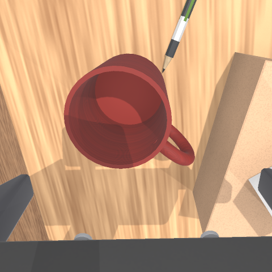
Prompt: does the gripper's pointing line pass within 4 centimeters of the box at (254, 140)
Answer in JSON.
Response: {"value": false}

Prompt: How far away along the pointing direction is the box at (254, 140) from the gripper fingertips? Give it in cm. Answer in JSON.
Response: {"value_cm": 6.4}

